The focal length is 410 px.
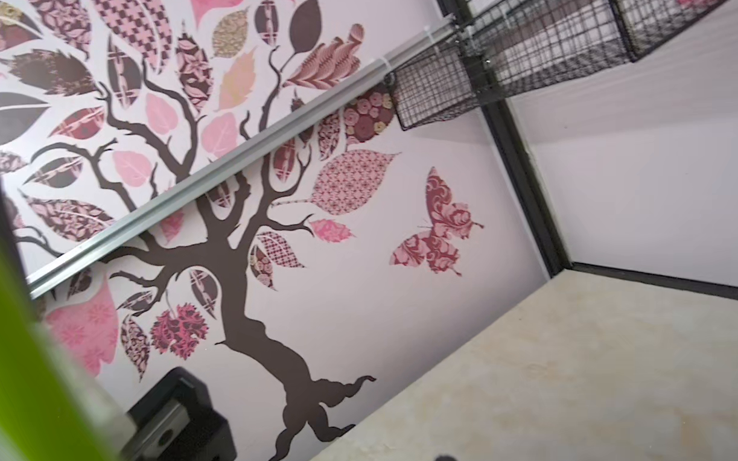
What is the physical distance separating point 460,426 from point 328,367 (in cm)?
24.1

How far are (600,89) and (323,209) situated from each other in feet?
1.393

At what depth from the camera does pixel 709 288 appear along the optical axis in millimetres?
605

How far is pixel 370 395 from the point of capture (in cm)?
73.2

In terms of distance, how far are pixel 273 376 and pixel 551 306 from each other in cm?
47.8

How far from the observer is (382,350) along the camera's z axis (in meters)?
0.736

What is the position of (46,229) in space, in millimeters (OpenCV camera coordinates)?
(-471, -2, 531)

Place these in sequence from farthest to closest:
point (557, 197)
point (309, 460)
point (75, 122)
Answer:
point (557, 197) > point (309, 460) > point (75, 122)

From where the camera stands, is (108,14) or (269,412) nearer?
(108,14)

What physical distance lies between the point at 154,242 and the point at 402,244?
416mm

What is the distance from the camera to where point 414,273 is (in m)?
0.750

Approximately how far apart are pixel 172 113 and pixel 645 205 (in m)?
0.704

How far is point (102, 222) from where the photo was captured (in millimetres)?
557

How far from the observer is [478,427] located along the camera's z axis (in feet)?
1.794

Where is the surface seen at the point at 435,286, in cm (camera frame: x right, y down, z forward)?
(11.6, 9.7, 76.7)

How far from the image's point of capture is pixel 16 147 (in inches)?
20.19

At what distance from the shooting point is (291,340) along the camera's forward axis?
676mm

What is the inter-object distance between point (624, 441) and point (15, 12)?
2.923 feet

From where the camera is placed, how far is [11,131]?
1.672ft

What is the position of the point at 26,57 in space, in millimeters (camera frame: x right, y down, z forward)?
(-479, -226, 514)

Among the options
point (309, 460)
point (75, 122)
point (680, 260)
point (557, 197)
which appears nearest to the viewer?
point (75, 122)

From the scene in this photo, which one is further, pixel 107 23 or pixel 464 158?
pixel 464 158

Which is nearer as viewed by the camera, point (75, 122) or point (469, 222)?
point (75, 122)
